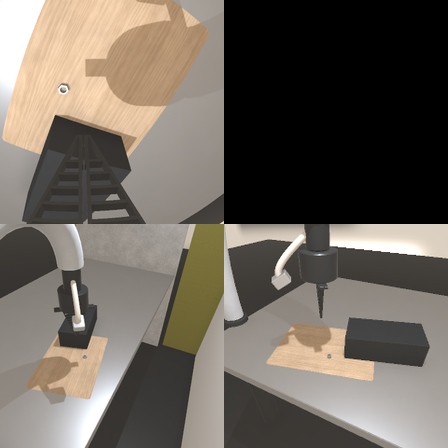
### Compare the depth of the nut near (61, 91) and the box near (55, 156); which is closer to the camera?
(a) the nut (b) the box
b

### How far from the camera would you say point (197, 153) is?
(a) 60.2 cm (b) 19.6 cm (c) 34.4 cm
c

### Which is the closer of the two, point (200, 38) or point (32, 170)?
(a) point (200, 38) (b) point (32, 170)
a

